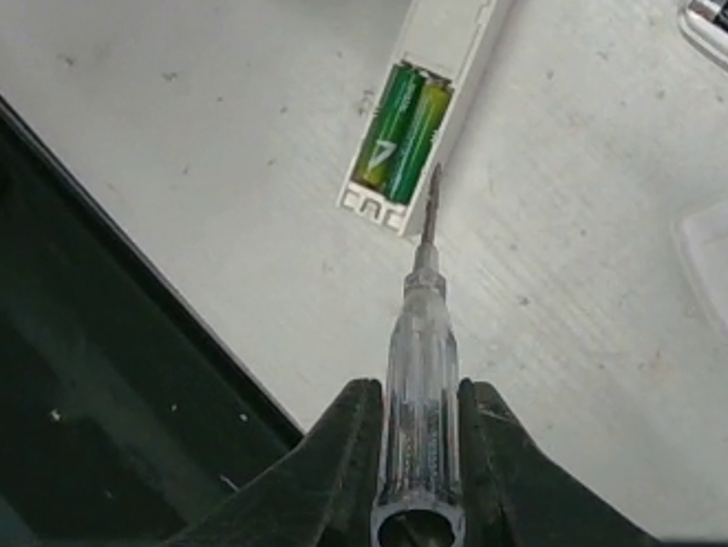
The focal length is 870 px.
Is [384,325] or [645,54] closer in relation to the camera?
[645,54]

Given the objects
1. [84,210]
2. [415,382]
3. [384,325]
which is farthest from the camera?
[84,210]

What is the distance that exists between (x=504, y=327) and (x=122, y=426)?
18.3 centimetres

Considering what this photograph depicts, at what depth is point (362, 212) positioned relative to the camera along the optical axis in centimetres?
32.1

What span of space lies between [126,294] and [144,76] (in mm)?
94

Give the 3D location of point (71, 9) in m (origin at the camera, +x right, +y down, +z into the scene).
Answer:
(-0.125, -0.113, 0.385)

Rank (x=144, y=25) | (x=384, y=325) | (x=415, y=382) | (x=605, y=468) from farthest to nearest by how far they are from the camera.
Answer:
1. (x=144, y=25)
2. (x=384, y=325)
3. (x=605, y=468)
4. (x=415, y=382)

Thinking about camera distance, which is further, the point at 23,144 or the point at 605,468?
the point at 23,144

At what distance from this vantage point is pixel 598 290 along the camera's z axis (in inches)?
12.30

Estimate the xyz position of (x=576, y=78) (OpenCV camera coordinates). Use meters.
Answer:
(0.076, -0.070, 0.307)

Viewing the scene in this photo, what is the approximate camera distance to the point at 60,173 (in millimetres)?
403

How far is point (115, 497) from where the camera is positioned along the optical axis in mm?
404

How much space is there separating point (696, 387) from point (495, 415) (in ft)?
0.691

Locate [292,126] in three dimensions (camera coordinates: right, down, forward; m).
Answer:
(-0.028, -0.059, 0.352)

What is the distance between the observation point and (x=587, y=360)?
31.7cm

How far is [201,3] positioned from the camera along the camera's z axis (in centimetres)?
36.1

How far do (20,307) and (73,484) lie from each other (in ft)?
0.280

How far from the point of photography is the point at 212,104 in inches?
14.34

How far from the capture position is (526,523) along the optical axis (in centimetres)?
8.2

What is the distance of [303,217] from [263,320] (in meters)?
0.047

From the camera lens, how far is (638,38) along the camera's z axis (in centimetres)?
29.8

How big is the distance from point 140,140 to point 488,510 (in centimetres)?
32.2

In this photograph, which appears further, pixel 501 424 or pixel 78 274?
pixel 78 274
